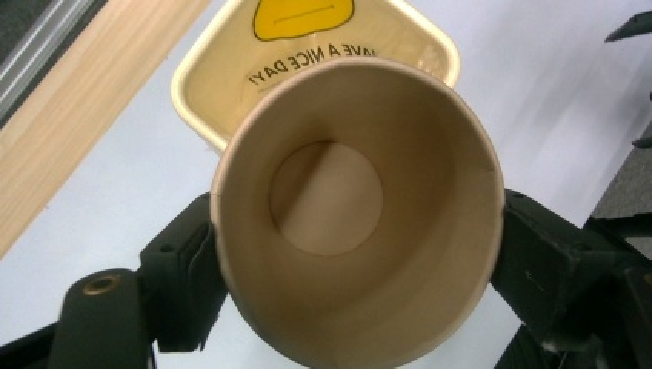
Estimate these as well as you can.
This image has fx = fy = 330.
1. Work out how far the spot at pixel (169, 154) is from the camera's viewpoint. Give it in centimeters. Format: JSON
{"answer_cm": 35.6}
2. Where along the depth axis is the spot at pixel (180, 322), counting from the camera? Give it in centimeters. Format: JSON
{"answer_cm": 6.7}
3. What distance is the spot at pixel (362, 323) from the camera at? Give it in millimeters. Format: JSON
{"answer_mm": 97}
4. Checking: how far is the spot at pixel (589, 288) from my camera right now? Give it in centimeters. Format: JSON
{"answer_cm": 6.3}
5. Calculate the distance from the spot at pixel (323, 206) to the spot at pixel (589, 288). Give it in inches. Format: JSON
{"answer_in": 4.6}
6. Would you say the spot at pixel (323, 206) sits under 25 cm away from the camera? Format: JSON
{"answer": true}
